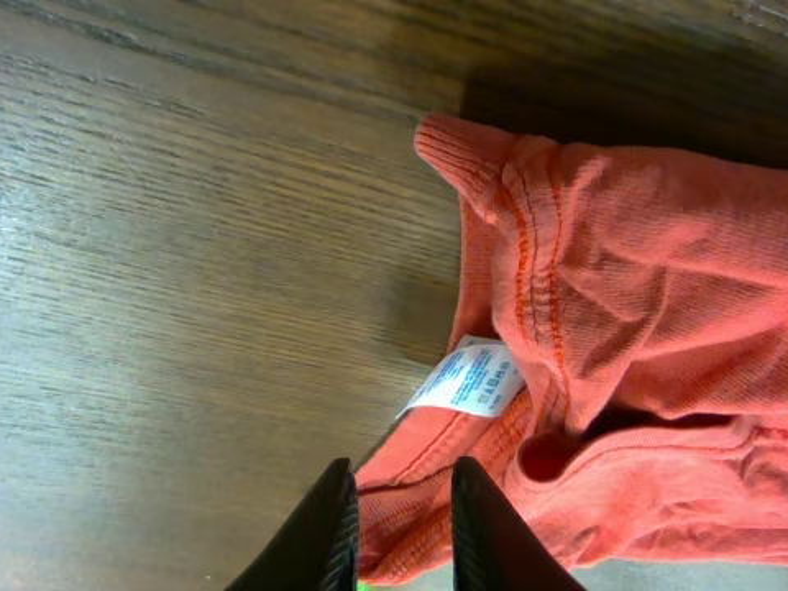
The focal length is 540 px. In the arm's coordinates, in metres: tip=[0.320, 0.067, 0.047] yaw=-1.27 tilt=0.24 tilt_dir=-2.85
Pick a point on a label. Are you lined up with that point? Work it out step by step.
Label: pixel (465, 378)
Going straight down, the gripper lands at: (408, 287)
Offset right in the image ~ 0.015 m
Offset up in the image ~ -0.019 m
Image right, in the arm's axes = (cos(yaw), sin(yaw)) = (cos(-1.27), sin(-1.27)) = (0.296, -0.955)
Image up, in the arm's axes = (-sin(yaw), cos(yaw)) = (0.955, 0.296)
Move = offset right * image right + offset up * image up = 0.015 * (0.296, -0.955) + (-0.019) * (0.955, 0.296) = (-0.014, -0.020) m
Goal = tip + move = (0.320, 0.067) + (-0.014, -0.020) = (0.306, 0.047) m
Length of the move = sqrt((-0.014)**2 + (-0.020)**2) = 0.024 m
Lined up (within 0.02 m)? 0.024 >= 0.02, so no
